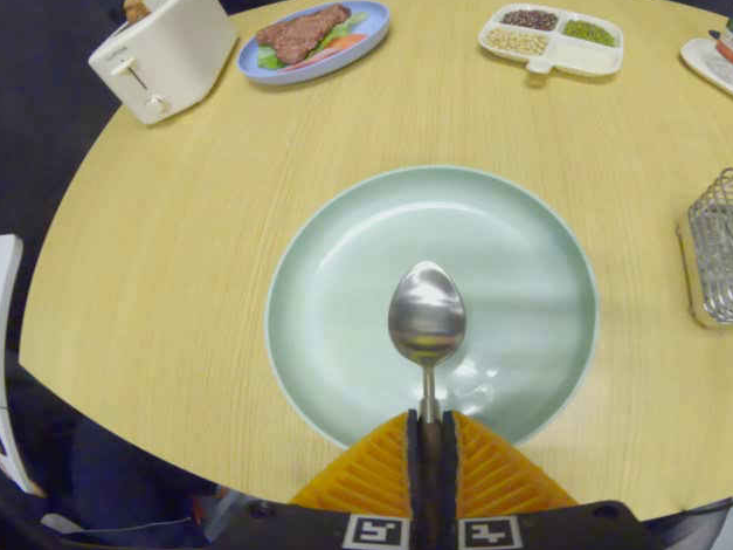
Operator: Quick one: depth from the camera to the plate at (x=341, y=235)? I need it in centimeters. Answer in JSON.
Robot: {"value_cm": 26.5}
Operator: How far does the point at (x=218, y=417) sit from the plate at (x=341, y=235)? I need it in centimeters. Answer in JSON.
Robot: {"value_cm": 18.1}
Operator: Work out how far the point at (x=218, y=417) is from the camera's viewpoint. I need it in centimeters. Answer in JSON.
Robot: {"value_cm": 24.7}
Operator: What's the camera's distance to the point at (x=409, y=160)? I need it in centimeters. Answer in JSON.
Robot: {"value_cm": 29.1}
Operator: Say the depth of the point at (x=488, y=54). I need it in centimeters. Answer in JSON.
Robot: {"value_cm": 33.3}
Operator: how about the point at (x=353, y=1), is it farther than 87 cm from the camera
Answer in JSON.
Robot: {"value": false}
